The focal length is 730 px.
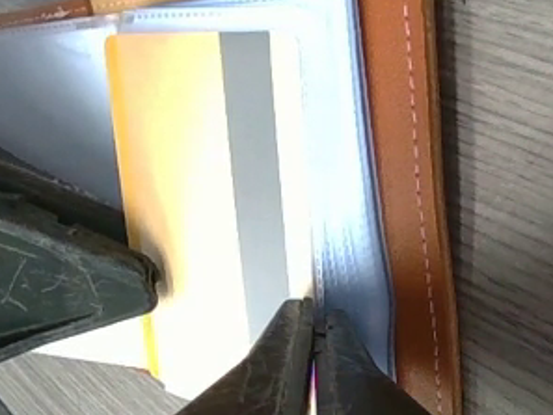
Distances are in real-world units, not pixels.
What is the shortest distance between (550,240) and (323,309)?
4.9cm

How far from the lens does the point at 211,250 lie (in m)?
0.16

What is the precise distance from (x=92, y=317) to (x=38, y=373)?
0.422ft

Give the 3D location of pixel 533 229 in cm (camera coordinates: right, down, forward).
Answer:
(4.2, 0.4, 11.8)

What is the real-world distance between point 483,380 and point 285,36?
73 millimetres

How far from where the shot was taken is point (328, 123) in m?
0.14

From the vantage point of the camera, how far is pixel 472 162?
0.406 feet

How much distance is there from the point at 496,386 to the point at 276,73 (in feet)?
0.23

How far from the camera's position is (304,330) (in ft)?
0.41

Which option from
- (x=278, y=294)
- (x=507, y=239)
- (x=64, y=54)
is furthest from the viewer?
(x=64, y=54)

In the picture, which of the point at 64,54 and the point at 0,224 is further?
the point at 64,54

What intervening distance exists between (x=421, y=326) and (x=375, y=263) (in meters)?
0.01

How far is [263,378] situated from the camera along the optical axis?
3.96 inches

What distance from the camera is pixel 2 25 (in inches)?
9.41

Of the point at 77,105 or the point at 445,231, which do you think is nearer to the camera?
the point at 445,231

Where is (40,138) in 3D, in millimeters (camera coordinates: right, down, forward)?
(-64, -18, 203)

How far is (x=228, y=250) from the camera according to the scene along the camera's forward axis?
16.1 cm

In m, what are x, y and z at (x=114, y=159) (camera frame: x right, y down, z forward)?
(-0.040, -0.012, 0.186)

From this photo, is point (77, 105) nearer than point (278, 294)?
No

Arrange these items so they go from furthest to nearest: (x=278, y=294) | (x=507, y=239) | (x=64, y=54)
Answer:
(x=64, y=54) → (x=278, y=294) → (x=507, y=239)

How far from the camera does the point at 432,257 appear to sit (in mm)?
128

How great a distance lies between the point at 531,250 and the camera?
0.12 m
